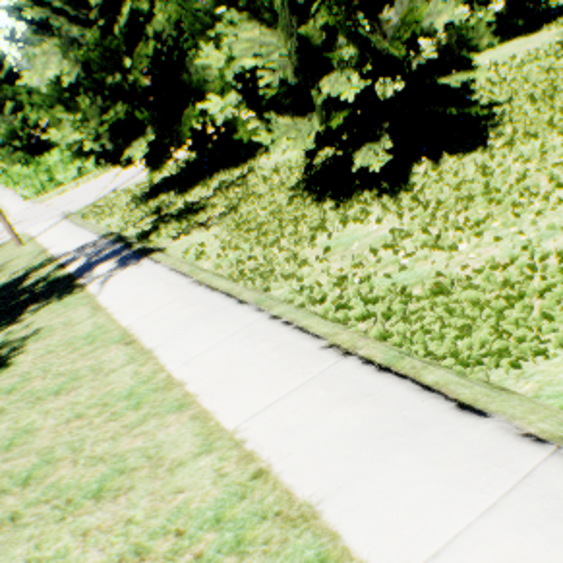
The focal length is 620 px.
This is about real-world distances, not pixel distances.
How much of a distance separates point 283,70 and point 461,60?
288cm

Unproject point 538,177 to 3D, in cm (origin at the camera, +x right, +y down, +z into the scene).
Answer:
(313, -123, 736)

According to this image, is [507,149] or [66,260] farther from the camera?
[66,260]

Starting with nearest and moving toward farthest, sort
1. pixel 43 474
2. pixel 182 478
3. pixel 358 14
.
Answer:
1. pixel 182 478
2. pixel 43 474
3. pixel 358 14

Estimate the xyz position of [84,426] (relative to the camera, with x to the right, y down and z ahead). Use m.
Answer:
(-1.81, 1.40, 5.96)

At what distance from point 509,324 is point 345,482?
187 centimetres

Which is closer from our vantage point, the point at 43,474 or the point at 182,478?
the point at 182,478

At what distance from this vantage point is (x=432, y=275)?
238 inches

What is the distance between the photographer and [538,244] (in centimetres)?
558

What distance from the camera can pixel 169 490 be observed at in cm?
432

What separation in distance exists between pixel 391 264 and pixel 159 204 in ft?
37.2

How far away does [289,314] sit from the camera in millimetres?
6381

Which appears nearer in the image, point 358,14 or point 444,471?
point 444,471

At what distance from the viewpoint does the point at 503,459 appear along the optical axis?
316 centimetres

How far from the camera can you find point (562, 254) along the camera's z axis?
5094 mm

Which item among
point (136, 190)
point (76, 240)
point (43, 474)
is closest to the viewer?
point (43, 474)

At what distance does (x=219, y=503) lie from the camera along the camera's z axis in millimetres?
3919

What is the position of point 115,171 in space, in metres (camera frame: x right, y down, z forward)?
(-8.31, -5.37, 34.63)

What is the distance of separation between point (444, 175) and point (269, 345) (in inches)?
175

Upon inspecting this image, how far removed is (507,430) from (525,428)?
10 cm

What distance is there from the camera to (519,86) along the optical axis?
12670mm

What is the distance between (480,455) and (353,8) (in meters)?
6.87

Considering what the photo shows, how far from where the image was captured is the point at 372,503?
3.30 meters
